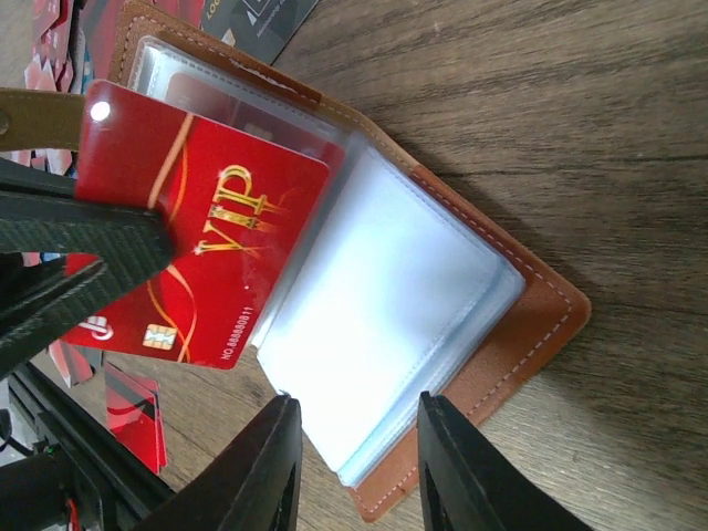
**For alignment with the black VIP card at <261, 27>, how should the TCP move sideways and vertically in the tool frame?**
left 38 millimeters, then up 85 millimeters

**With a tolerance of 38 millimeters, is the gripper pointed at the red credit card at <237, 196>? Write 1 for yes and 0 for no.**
0

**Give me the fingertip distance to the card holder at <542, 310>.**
49 millimeters

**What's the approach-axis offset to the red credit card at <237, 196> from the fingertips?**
33 millimeters

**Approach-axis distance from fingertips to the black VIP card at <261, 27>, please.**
119 millimeters

